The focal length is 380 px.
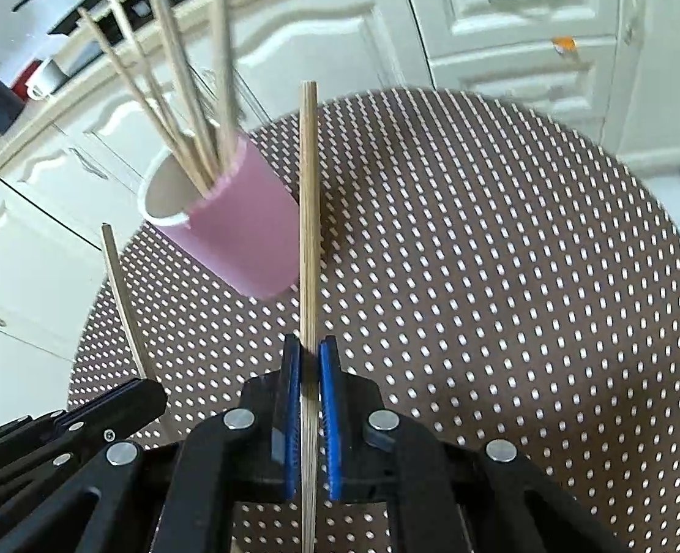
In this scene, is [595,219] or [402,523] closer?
[402,523]

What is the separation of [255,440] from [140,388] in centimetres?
10.1

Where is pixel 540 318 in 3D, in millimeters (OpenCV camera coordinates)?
(122, 27, 204)

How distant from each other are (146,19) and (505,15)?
65.5cm

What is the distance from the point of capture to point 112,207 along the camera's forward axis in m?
0.953

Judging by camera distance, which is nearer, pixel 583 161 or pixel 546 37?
pixel 583 161

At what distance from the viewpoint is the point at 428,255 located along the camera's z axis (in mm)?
248

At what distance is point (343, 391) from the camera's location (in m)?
0.092

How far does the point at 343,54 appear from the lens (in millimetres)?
563

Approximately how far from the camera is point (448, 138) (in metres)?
0.282

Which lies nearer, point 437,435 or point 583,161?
point 437,435

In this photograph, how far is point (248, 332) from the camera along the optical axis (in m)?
0.270

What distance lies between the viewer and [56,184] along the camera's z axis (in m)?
0.824

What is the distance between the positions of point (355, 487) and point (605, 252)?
8.85 inches

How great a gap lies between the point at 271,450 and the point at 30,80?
1043 mm

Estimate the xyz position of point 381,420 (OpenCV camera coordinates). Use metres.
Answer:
(0.010, 0.032, 0.080)

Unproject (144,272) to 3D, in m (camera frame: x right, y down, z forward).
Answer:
(-0.193, -0.002, 0.340)

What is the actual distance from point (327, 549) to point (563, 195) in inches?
10.85

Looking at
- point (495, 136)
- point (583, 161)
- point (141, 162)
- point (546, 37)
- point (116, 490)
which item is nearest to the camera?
point (116, 490)

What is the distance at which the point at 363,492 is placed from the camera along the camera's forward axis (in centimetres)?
6.7

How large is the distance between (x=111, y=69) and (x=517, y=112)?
0.677 meters

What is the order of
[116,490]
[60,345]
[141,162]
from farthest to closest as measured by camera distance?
[60,345]
[141,162]
[116,490]

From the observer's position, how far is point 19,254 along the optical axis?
2.745 feet
